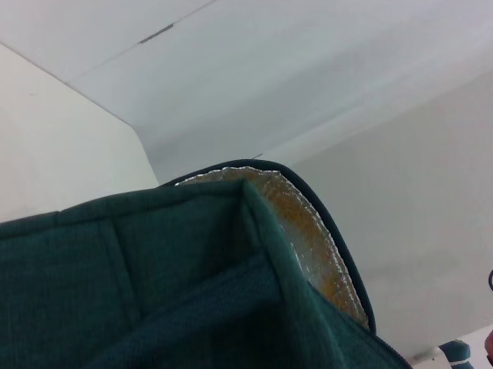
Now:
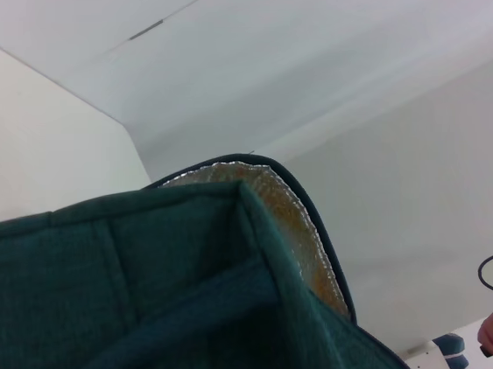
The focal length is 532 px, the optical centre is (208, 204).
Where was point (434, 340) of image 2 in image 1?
[440, 346]
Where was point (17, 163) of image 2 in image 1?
[27, 164]
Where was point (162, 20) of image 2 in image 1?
[173, 24]
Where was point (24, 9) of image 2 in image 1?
[36, 11]
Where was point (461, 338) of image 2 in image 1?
[466, 345]
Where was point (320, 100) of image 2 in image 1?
[328, 104]
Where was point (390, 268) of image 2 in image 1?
[396, 274]
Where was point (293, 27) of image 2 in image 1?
[303, 31]
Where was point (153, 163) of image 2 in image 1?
[161, 166]
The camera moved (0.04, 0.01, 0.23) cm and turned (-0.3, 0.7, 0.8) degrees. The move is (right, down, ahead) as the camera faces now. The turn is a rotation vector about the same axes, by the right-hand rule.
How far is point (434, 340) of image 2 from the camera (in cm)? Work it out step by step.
In image 1: (440, 346)
Lens distortion: small
With the camera's turn undone = (440, 346) rotated by (0.3, -0.7, -0.8) degrees = (434, 339)
Shift in y = 339 - 340 = -1 px, too small to triangulate
Depth by eye: about 155.0 cm
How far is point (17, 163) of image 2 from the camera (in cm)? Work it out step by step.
In image 1: (27, 164)
Lens distortion: small
With the camera's turn undone = (27, 164) rotated by (0.3, -0.7, -0.8) degrees = (19, 164)
Shift in x = 19 - 17 = 2 px, too small to triangulate
Depth by eye: about 44.0 cm
